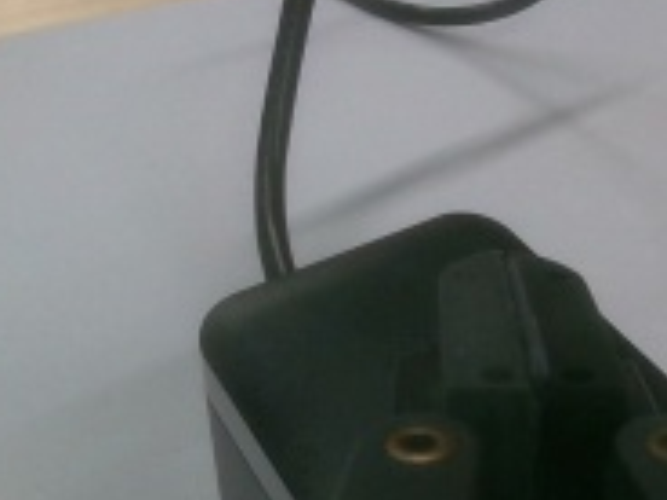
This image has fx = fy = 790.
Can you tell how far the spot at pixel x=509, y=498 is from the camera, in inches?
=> 3.0 in from the camera.
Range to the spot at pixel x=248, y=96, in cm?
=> Maybe 27.3 cm.
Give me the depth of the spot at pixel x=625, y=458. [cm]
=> I'd say 6.9 cm.
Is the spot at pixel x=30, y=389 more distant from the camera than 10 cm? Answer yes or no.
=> yes
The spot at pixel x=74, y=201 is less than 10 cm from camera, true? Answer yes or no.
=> no
